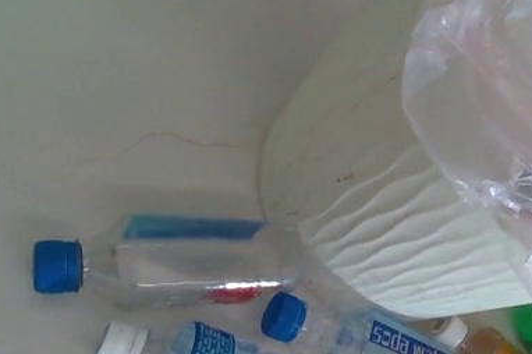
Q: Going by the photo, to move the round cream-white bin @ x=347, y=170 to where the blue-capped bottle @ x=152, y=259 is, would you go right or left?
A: Left.
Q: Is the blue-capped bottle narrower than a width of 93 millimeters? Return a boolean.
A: True
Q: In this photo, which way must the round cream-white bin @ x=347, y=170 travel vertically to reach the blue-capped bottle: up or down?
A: Down.
